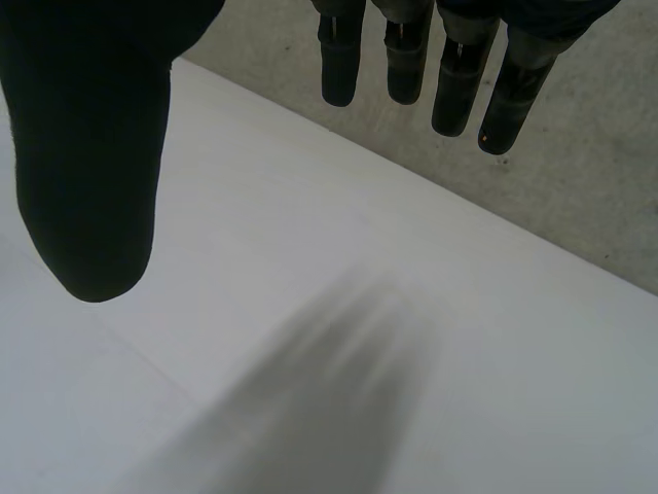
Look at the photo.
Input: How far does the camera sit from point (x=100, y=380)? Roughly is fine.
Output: roughly 8 in
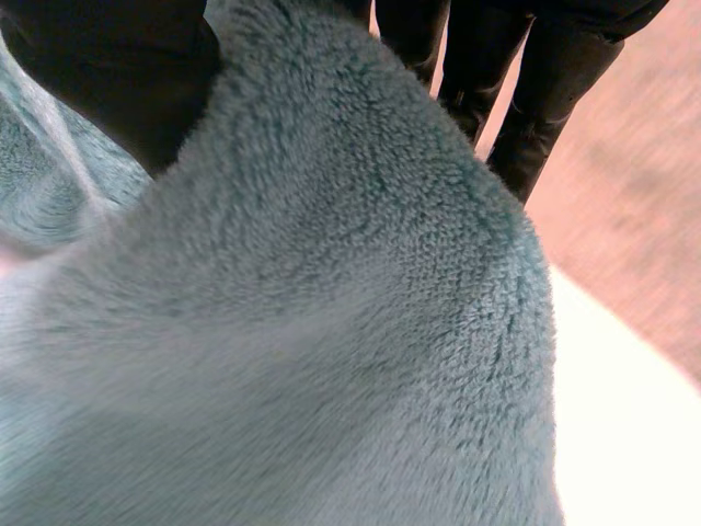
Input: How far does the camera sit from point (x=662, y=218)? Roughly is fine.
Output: roughly 22 in
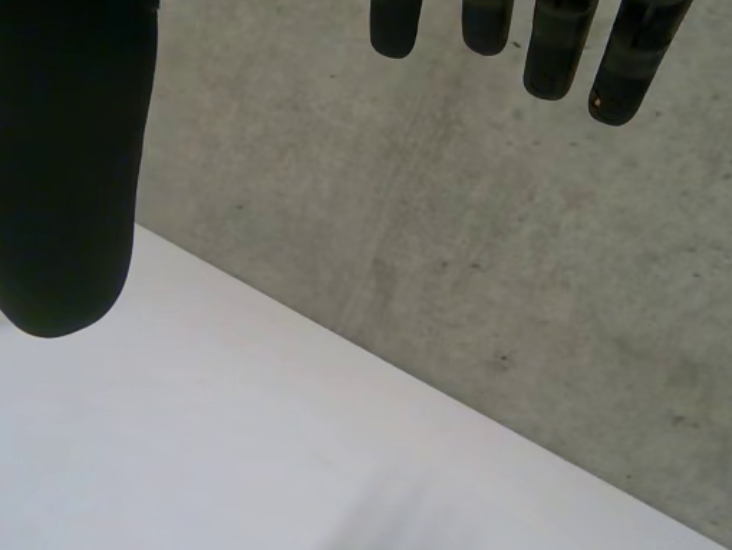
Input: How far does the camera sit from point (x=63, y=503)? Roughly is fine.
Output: roughly 15 in
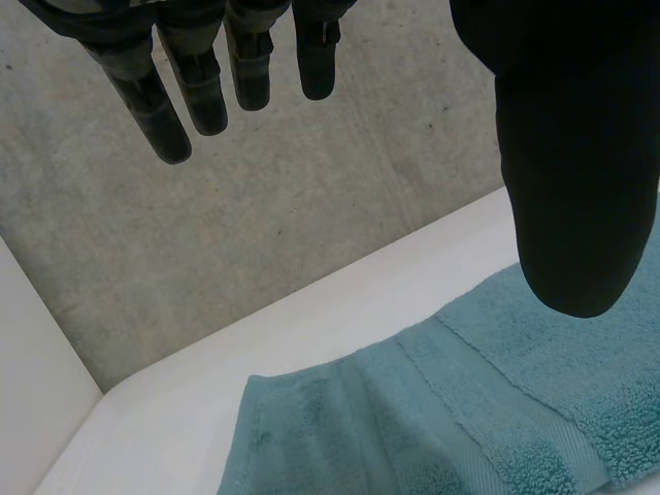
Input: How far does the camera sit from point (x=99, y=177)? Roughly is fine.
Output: roughly 24 in
